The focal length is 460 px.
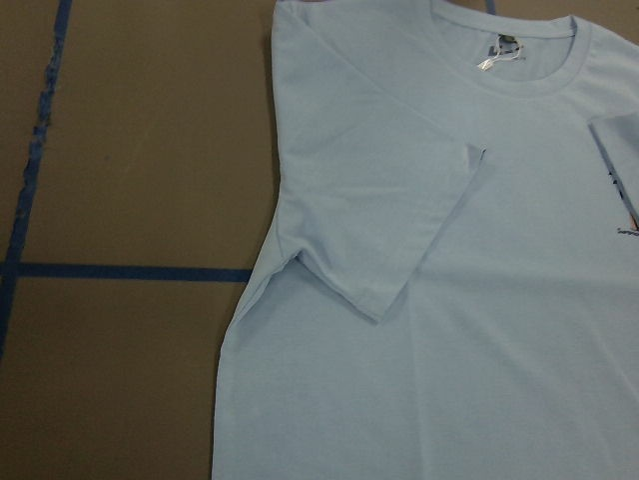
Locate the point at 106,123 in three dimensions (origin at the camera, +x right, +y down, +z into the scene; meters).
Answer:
(-0.135, -0.075, 0.294)

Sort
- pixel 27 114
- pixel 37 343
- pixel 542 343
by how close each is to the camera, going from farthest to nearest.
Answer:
pixel 542 343, pixel 27 114, pixel 37 343

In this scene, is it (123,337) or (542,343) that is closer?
(123,337)

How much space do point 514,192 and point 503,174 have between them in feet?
0.05

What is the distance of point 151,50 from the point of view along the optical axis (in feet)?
1.01

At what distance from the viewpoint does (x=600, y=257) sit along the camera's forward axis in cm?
33.0

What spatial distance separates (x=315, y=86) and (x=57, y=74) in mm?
166

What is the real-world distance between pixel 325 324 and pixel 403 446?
0.09 m

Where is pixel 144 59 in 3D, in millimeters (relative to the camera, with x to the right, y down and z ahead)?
(-116, -121, 307)

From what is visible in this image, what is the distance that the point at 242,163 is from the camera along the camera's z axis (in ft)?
0.99

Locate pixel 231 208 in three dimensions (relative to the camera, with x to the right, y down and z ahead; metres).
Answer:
(-0.057, -0.022, 0.295)

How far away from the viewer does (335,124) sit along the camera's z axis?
0.31 metres

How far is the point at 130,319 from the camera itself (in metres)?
0.27

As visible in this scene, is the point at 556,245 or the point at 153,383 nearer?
the point at 153,383

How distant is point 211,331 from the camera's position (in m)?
0.28

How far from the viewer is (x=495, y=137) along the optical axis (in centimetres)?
33.6

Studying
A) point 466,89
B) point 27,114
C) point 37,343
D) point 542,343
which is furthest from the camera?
point 466,89

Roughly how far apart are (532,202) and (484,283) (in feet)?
0.23

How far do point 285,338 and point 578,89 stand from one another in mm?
294

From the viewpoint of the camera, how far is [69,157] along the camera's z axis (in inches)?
11.24

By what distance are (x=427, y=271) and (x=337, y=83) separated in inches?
5.63

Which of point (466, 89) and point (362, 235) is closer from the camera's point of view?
point (362, 235)

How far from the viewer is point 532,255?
1.053 ft
